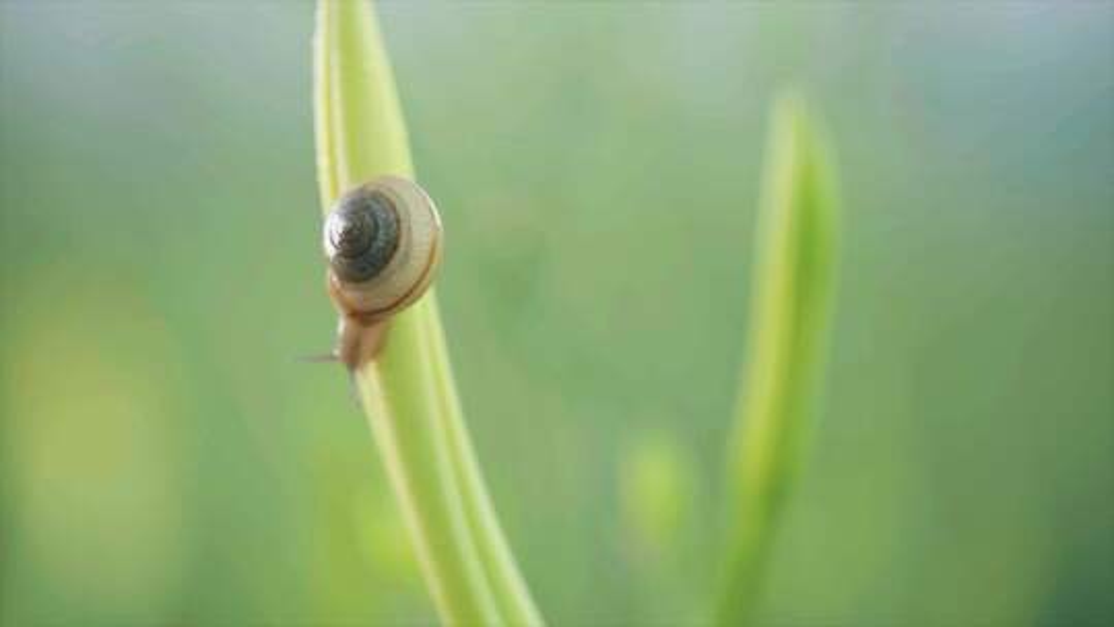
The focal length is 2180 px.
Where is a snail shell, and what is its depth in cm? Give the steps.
Pixel: (378, 258)
Edges: (349, 368), (401, 178)
Size in pixels = √((401 - 349)² + (368 - 178)²) = 197 px
Real size ≈ 1.6 cm
Distance from the camera = focal length · real size / size in pixels = 2180 · 1.6 / 197 = 17.7 cm
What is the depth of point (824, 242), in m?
0.20
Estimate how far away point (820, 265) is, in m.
0.20
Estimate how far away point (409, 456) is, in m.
0.17
